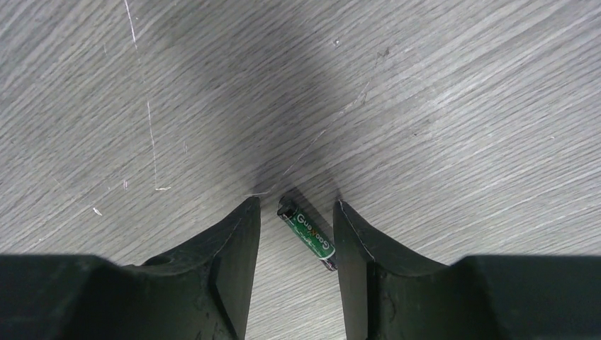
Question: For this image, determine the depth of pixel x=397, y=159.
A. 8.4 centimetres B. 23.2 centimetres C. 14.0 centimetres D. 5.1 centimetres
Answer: C. 14.0 centimetres

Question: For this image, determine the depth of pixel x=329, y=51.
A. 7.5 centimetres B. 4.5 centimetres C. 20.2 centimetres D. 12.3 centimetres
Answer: D. 12.3 centimetres

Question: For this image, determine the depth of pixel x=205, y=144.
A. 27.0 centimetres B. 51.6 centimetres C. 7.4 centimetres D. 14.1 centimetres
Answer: D. 14.1 centimetres

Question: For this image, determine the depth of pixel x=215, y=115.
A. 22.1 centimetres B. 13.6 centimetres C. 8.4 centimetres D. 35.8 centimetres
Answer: B. 13.6 centimetres

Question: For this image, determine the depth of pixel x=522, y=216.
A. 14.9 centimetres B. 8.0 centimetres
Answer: A. 14.9 centimetres

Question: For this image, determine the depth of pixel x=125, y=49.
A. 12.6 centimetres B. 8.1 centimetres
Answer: A. 12.6 centimetres

